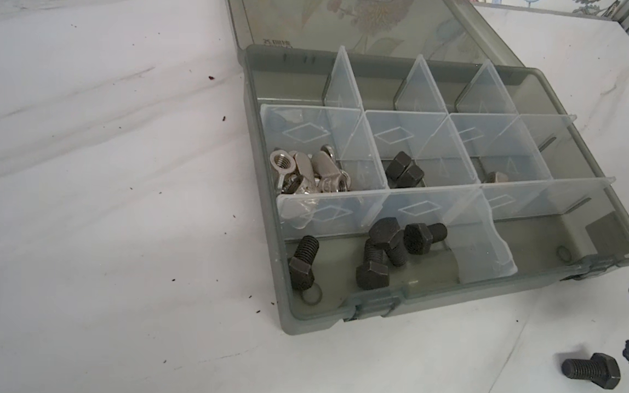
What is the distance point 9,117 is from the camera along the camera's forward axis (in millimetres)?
266

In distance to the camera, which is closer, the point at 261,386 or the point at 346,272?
the point at 261,386

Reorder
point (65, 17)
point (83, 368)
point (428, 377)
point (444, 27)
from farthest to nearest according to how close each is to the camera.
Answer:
point (444, 27) > point (65, 17) > point (428, 377) > point (83, 368)

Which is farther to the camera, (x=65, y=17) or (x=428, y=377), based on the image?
(x=65, y=17)

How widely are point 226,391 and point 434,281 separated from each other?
0.537 feet

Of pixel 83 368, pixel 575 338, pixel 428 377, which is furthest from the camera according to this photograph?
pixel 575 338

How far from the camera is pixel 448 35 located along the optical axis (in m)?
0.449

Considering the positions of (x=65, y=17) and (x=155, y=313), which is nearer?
(x=155, y=313)

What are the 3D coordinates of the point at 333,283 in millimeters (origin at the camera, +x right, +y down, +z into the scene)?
(14, 58, 255)

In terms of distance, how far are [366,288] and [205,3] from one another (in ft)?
0.972

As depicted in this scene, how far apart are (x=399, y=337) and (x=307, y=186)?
0.382 ft

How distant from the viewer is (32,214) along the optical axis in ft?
0.773

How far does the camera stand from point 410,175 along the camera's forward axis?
29.7 centimetres

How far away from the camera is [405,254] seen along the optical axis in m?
0.273

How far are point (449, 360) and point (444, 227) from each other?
0.094 meters

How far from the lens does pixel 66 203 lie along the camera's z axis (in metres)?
0.244

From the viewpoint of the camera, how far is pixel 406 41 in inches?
16.71

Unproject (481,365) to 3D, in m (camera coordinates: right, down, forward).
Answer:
(0.121, 0.114, 0.251)

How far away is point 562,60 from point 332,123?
0.413 m

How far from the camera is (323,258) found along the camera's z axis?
26.3 cm

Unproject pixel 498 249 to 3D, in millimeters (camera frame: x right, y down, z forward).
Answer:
(124, 34, 240)

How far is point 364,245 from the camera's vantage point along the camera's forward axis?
10.88 inches

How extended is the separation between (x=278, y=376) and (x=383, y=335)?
76mm
